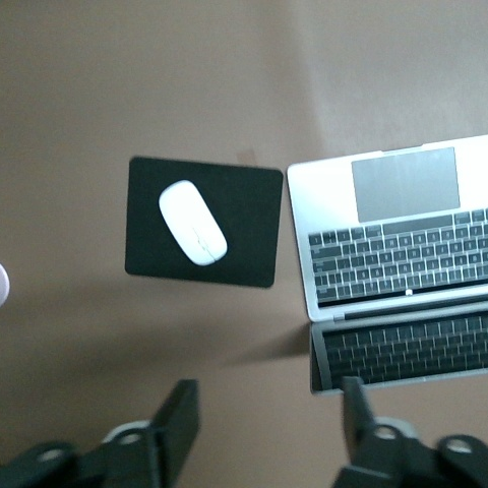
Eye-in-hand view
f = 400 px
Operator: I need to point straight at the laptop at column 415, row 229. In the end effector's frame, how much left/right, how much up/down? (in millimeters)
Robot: 168 mm to the right, 56 mm up
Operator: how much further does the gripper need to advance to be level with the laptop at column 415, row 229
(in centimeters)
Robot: 36.0 cm
